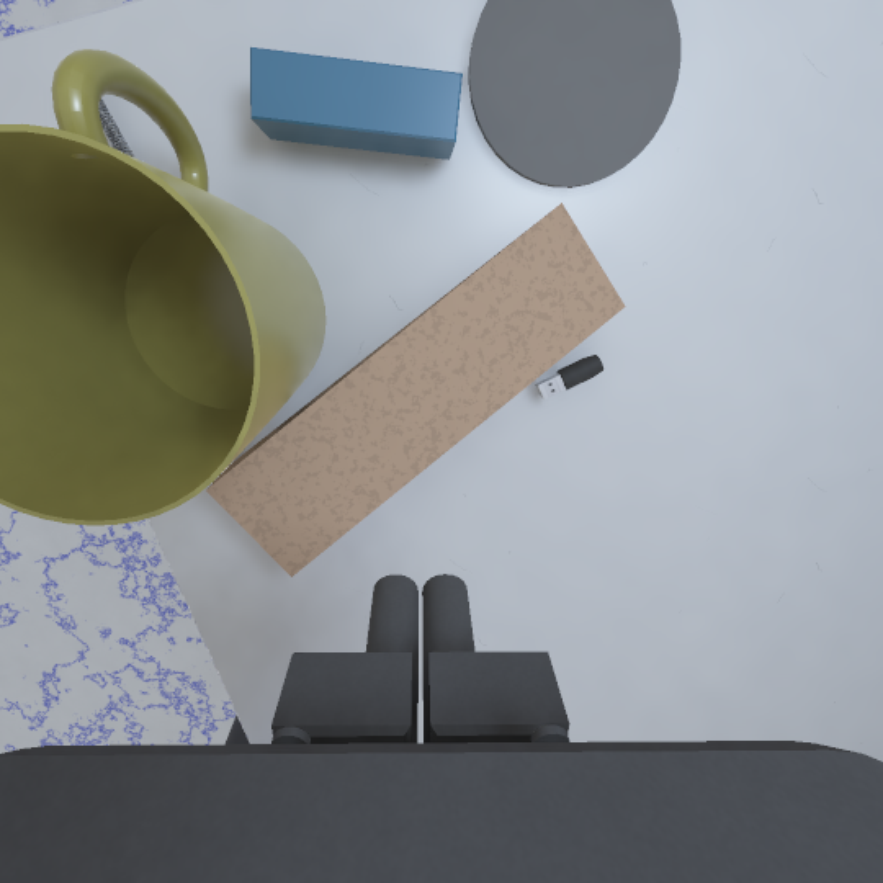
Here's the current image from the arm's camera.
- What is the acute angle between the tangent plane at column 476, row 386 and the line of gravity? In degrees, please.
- 80 deg
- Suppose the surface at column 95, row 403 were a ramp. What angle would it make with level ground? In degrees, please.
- 89 deg
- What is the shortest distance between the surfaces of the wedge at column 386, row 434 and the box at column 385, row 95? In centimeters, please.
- 4.5 cm
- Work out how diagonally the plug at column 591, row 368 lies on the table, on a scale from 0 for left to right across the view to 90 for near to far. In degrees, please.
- 26 deg
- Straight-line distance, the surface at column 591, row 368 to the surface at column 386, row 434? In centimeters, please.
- 10.3 cm
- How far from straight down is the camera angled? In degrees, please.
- 18 deg
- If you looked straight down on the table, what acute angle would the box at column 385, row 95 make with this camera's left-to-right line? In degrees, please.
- 6 deg
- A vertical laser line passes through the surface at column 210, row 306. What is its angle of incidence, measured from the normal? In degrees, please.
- 0 deg
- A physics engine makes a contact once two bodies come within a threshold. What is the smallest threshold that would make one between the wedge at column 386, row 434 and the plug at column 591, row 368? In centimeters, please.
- 0.3 cm
